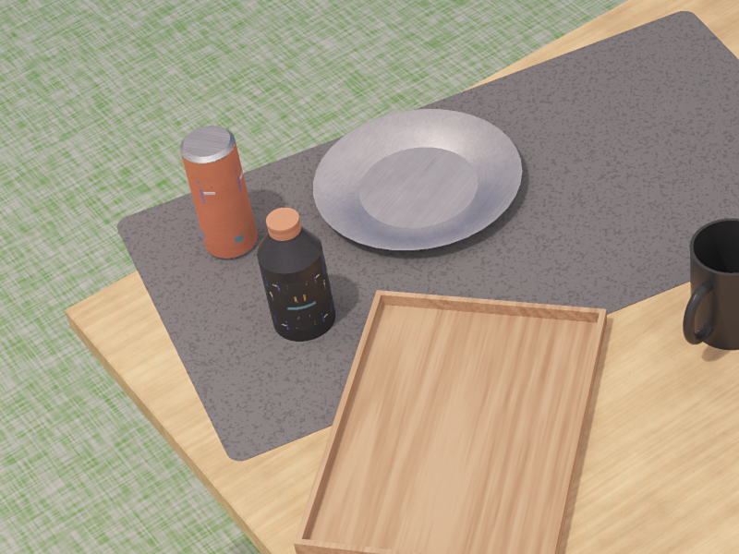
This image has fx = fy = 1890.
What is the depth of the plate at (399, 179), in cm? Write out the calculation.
Real size ≈ 20.8 cm
Endpoints: (314, 179), (520, 179)
Size in the image = 520 - 314 = 206 px
Depth = focal length × real size / size in the image = 1890 × 20.8 / 206 = 190.8 cm
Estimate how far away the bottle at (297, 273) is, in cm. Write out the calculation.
Real size ≈ 5.8 cm
Endpoints: (263, 281), (325, 267)
Size in the image = √((325 - 263)² + (281 - 267)²) = 64 px
Depth = focal length × real size / size in the image = 1890 × 5.8 / 64 = 171.3 cm
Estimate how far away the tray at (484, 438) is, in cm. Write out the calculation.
Real size ≈ 22.1 cm
Endpoints: (338, 407), (577, 458)
Size in the image = √((577 - 338)² + (458 - 407)²) = 244 px
Depth = focal length × real size / size in the image = 1890 × 22.1 / 244 = 171.2 cm
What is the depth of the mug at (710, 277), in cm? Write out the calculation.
Real size ≈ 11.2 cm
Endpoints: (710, 222), (710, 345)
Size in the image = 345 - 222 = 123 px
Depth = focal length × real size / size in the image = 1890 × 11.2 / 123 = 172.1 cm
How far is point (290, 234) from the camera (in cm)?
170.1
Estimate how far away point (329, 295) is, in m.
1.76
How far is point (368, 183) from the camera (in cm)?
191.6
